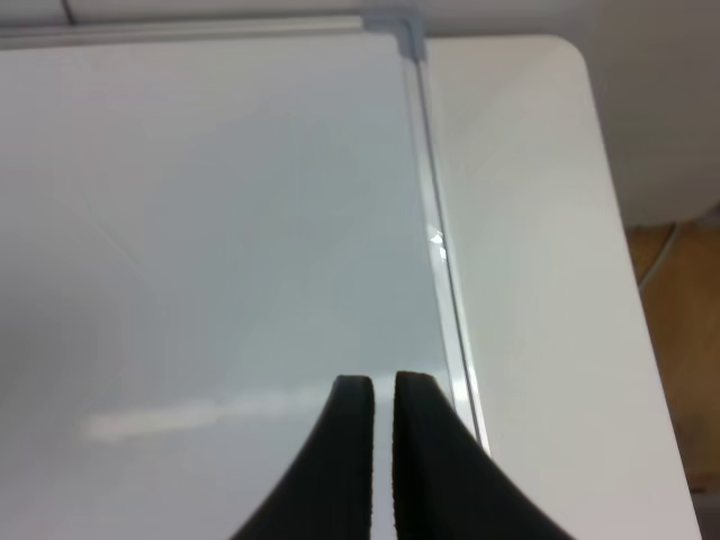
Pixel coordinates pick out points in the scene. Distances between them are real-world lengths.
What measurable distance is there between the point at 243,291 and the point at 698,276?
115.7cm

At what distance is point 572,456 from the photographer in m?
0.43

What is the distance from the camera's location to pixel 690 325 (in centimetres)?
131.4

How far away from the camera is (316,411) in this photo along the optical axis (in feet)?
0.34

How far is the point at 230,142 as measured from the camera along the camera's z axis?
487 mm

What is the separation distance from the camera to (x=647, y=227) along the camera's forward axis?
1.36m

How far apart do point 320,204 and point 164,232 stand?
10.6 cm

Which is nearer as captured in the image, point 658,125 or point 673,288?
point 658,125

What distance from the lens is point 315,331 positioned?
0.44 meters

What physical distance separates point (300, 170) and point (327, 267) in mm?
76

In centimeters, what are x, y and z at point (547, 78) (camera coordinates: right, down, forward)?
(14.5, -15.1, 54.1)

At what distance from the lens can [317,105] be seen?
50.7 centimetres

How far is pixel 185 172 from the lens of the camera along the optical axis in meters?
0.47

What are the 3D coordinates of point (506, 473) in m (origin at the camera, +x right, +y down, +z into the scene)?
(0.018, 0.025, 0.087)

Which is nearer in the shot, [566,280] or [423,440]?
[423,440]

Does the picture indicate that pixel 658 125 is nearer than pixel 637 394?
No

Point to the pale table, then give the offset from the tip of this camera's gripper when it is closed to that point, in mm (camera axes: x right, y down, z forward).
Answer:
(530, 225), offset (117, -62, 369)

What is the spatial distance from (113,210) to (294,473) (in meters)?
0.41
